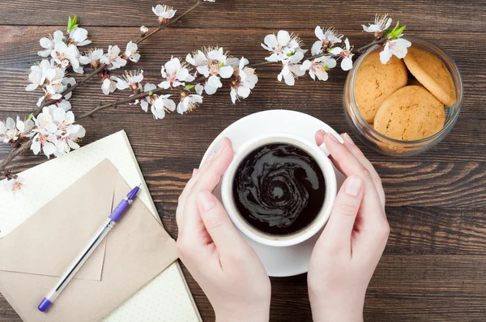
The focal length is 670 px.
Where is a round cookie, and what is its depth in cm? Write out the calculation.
Location: (410, 114)
Edge pixels: (374, 120), (443, 109)
Apparent size = √((443 - 374)² + (120 - 109)²) = 70 px
Actual size ≈ 6.0 cm
Depth = focal length · actual size / apparent size = 670 · 6.0 / 70 = 57.4 cm
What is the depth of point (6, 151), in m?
0.635
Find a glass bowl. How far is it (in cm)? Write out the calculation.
Location: (392, 143)
Edge pixels: (358, 137), (458, 72)
Apparent size = √((458 - 358)² + (137 - 72)²) = 119 px
Actual size ≈ 10.5 cm
Depth = focal length · actual size / apparent size = 670 · 10.5 / 119 = 59.1 cm
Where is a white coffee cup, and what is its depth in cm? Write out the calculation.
Location: (312, 152)
Edge pixels: (232, 221), (328, 154)
Apparent size = √((328 - 232)² + (221 - 154)²) = 117 px
Actual size ≈ 9.4 cm
Depth = focal length · actual size / apparent size = 670 · 9.4 / 117 = 53.8 cm
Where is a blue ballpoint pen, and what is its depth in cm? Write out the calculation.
Location: (89, 248)
Edge pixels: (39, 310), (139, 185)
Apparent size = √((139 - 39)² + (310 - 185)²) = 160 px
Actual size ≈ 14.8 cm
Depth = focal length · actual size / apparent size = 670 · 14.8 / 160 = 62.0 cm
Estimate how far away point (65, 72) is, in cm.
63.0
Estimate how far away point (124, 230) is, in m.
0.625
